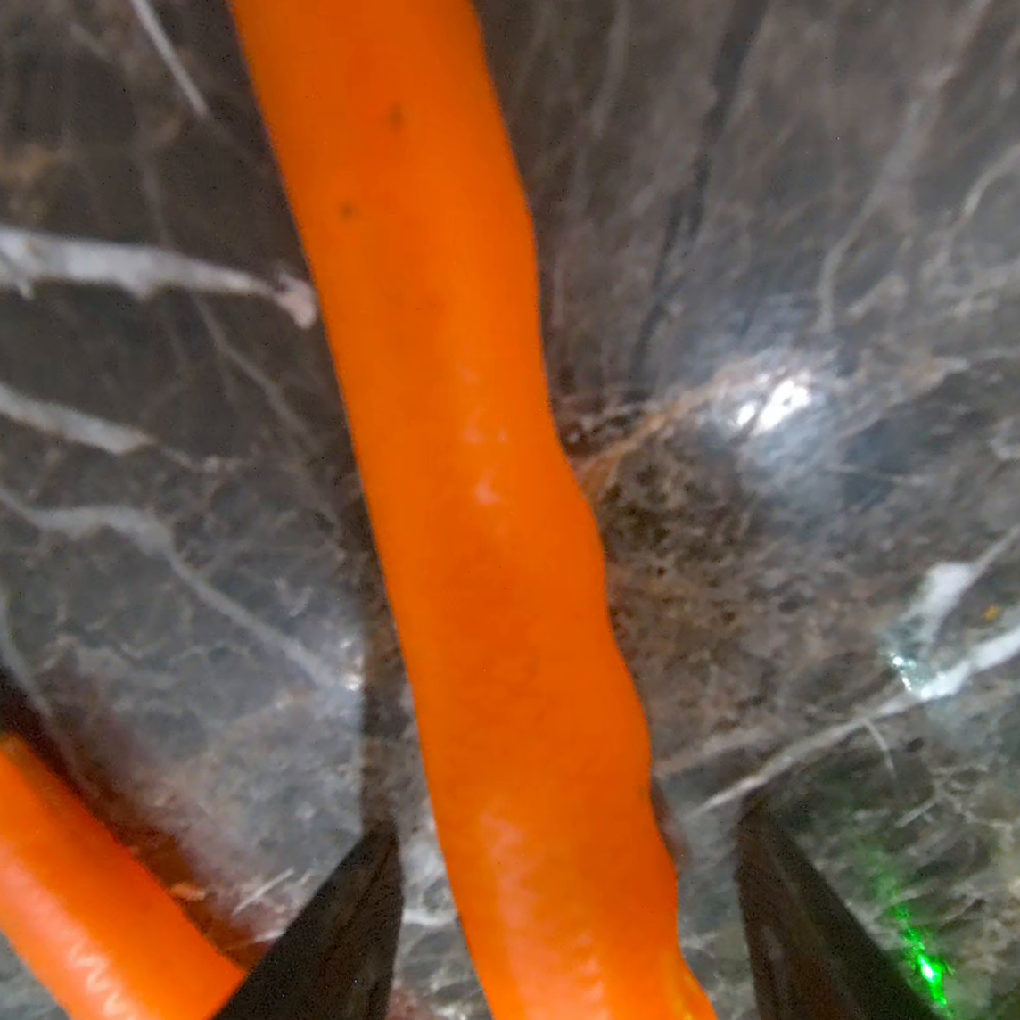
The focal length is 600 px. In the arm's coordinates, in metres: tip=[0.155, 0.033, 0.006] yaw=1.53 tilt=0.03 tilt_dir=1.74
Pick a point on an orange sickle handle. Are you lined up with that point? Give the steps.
Orange sickle handle: pixel (102, 935)
Going straight down, the gripper lands at: (576, 860)
Error right in the picture ≈ -0.066 m
Error up in the picture ≈ 0.001 m
Picture right, in the arm's axes = (cos(yaw), sin(yaw)) = (cos(1.53), sin(1.53)) = (0.041, 0.999)
Picture up, in the arm's axes = (-sin(yaw), cos(yaw)) = (-0.999, 0.041)
Move = error right · picture right + error up · picture up = -0.066 · (0.041, 0.999) + 0.001 · (-0.999, 0.041) = (-0.004, -0.066) m
Target = tip + move = (0.155, 0.033) + (-0.004, -0.066) = (0.151, -0.033) m
Distance to move = √((-0.004)² + (-0.066)²) = 0.066 m
Lined up (within 0.02 m)? 0.066 ≥ 0.02, so no
